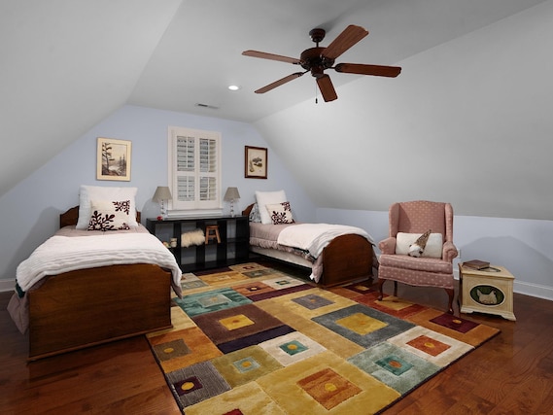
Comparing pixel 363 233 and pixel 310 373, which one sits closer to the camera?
pixel 310 373

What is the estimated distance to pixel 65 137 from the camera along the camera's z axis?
3.50 metres

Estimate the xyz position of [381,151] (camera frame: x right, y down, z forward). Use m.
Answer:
(1.41, -0.76, 4.16)

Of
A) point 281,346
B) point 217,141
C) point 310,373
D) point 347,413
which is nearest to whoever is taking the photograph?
point 347,413

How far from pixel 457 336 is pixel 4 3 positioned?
321 centimetres

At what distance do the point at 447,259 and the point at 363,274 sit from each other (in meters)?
1.25

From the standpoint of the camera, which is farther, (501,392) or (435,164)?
(435,164)

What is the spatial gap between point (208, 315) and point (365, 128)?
292 centimetres

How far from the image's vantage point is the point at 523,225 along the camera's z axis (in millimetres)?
3646

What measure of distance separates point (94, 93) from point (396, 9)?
103 inches

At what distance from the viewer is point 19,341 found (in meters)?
2.39

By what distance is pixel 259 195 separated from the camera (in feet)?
17.5

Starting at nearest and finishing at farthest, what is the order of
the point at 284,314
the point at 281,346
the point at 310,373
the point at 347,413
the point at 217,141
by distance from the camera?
the point at 347,413, the point at 310,373, the point at 281,346, the point at 284,314, the point at 217,141

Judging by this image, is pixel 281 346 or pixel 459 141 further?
pixel 459 141

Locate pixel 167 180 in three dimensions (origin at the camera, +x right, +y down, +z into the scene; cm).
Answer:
(-165, -41, 475)

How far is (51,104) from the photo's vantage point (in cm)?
227

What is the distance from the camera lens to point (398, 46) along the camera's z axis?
8.83ft

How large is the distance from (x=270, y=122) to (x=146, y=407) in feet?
14.2

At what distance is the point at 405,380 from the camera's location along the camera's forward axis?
189 cm

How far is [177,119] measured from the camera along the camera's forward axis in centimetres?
484

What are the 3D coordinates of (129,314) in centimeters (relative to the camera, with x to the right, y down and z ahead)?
(-114, 83, 242)

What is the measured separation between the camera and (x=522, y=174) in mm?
3226

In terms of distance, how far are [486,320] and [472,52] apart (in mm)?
2351
